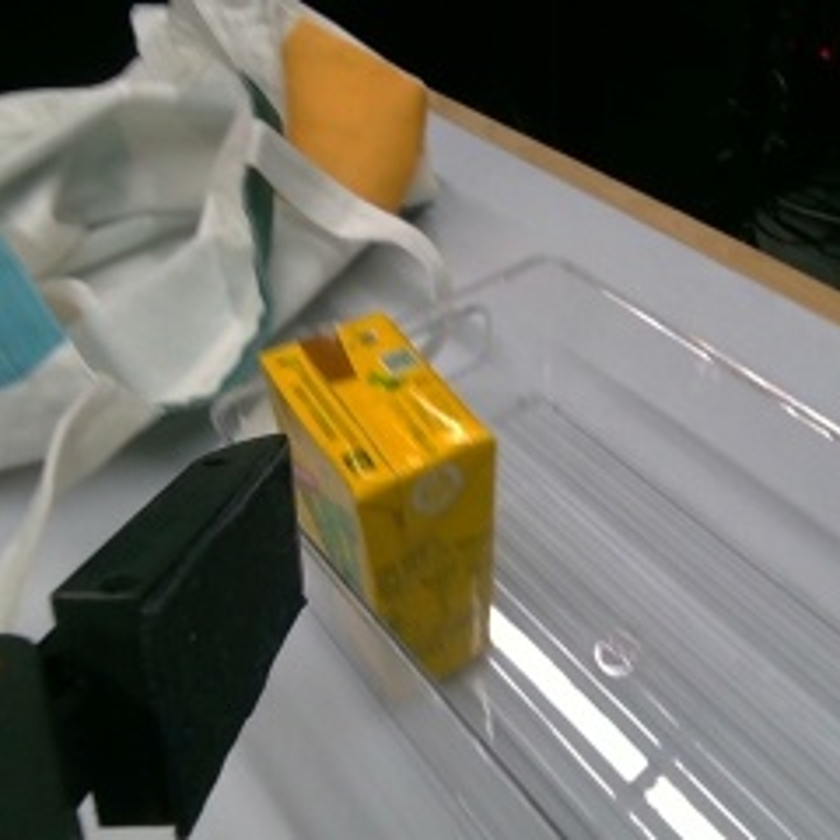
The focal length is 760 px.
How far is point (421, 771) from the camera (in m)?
0.24
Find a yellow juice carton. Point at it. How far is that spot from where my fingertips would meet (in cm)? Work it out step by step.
Where the fingertips would meet: at (576, 464), depth ≈ 11.2 cm
Yellow juice carton: at (390, 484), depth ≈ 18.4 cm
Ahead = object depth − fingertip depth = 18.4 − 11.2 = 7.2 cm
Right of the fingertips ≈ -3.9 cm
Down from the fingertips ≈ 0.9 cm
Distance = √(ahead² + right² + down²) = √(7.2² + (-3.9)² + 0.9²) = 8.2 cm
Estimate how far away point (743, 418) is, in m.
0.37
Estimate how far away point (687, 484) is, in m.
0.34
